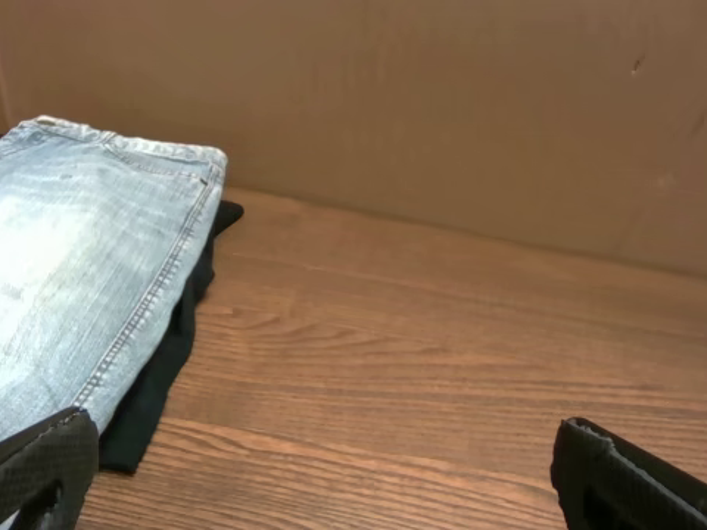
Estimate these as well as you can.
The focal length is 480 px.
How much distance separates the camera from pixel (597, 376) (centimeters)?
That's 42.4 centimeters.
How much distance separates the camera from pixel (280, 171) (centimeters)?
That's 60.8 centimeters.
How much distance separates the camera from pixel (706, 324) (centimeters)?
That's 55.1 centimeters.
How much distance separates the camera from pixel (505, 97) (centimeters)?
That's 54.1 centimeters.
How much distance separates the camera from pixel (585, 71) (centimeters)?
That's 52.1 centimeters.
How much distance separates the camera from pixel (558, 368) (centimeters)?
That's 42.1 centimeters.
